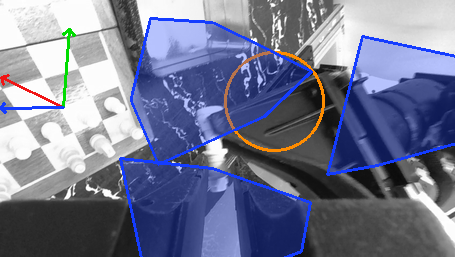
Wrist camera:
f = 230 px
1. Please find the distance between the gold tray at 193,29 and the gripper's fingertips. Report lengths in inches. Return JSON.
{"estimate_in": 9.8}
